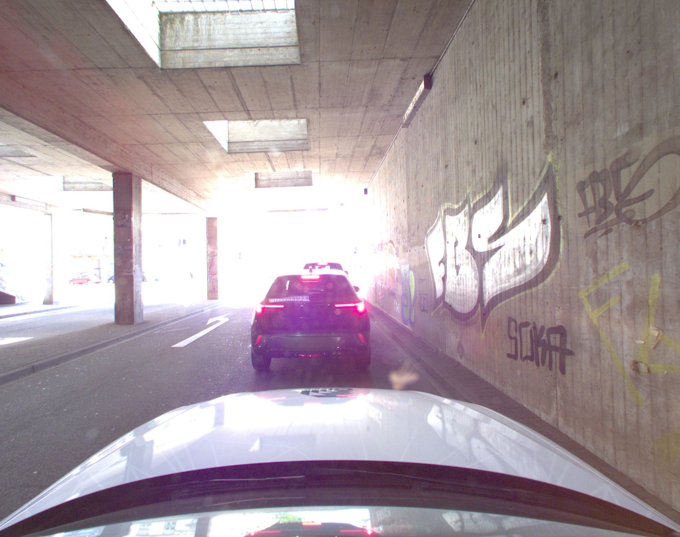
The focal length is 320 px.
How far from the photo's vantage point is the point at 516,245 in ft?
11.3

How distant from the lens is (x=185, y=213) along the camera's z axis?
17.2m

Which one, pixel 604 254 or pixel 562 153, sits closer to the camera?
pixel 604 254

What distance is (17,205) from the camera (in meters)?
13.0

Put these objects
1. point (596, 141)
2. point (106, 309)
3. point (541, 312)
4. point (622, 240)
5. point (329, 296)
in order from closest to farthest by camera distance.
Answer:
point (622, 240) → point (596, 141) → point (541, 312) → point (329, 296) → point (106, 309)

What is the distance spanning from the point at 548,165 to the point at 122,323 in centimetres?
959

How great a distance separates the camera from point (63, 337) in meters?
6.53

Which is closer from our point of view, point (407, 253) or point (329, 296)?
point (329, 296)

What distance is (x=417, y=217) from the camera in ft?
22.3

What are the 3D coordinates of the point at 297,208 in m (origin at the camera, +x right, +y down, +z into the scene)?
(-2.36, -3.23, 17.06)

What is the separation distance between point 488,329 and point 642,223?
2.15 meters

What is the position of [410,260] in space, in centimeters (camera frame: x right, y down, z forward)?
(158, -18, 735)

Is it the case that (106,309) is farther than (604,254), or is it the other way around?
(106,309)

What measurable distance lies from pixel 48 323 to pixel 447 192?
1191 centimetres

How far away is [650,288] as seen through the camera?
2105 millimetres

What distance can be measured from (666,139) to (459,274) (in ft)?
9.76

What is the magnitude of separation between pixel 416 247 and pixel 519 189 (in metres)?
3.50

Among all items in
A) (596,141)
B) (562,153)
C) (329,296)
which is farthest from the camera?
(329,296)

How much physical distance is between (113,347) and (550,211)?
24.3ft

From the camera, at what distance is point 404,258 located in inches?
310

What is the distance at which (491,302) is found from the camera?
3963 mm

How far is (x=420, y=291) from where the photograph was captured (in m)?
6.71

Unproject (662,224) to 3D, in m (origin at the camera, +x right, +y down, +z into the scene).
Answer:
(1.93, -0.26, 2.03)
